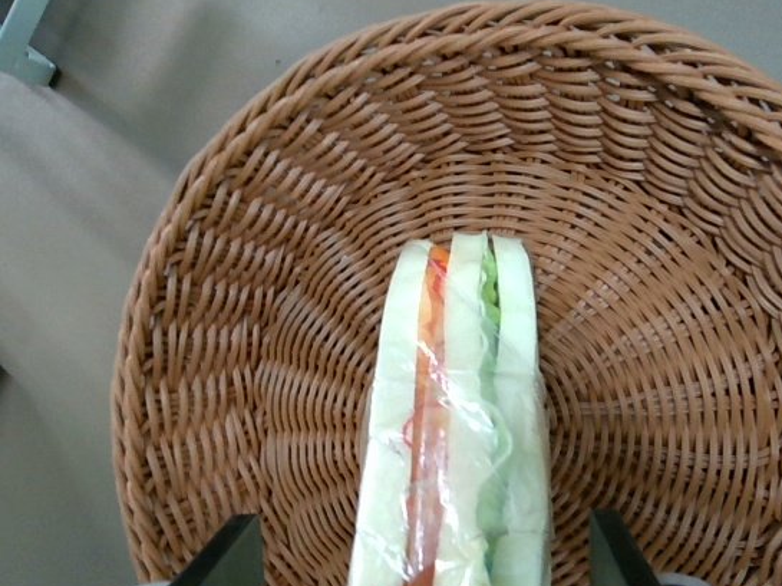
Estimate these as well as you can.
(1) Say right or left: which way should the basket at pixel x=725, y=267 move to be centred horizontally in this photo?
Solution: left
(2) Is the Euclidean distance from the gripper fingertips to the sandwich at pixel x=448, y=573 greater than 70 mm?
Solution: No.
(3) Gripper should avoid the basket at pixel x=725, y=267. Up or down in the image?
Solution: down
(4) Okay, so there's the basket at pixel x=725, y=267. Is the sandwich at pixel x=448, y=573 farther from the camera than that, or closer?
Solution: closer
